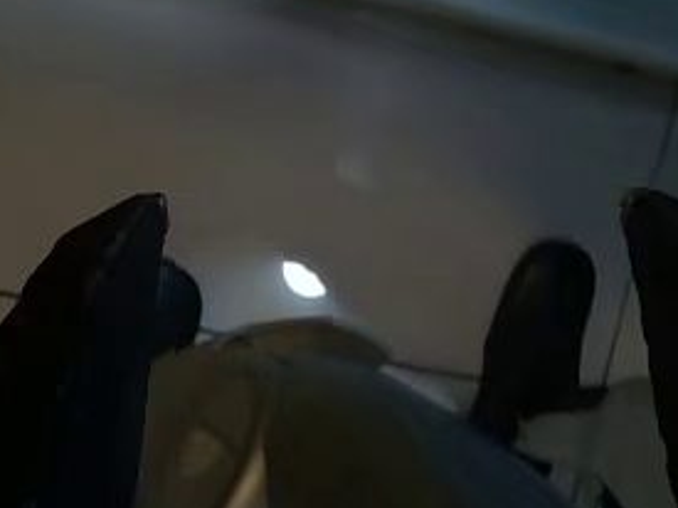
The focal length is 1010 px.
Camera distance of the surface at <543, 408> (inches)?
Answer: Estimated at 30.4 inches.
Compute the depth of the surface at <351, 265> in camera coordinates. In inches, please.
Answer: The camera is 28.7 inches from the surface at <351, 265>.
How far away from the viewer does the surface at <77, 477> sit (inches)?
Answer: About 3.3 inches from the camera.
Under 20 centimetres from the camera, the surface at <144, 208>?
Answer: yes
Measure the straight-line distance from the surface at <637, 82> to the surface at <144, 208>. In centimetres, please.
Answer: Around 72.8 centimetres.
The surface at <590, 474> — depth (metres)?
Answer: Close to 0.633 metres.
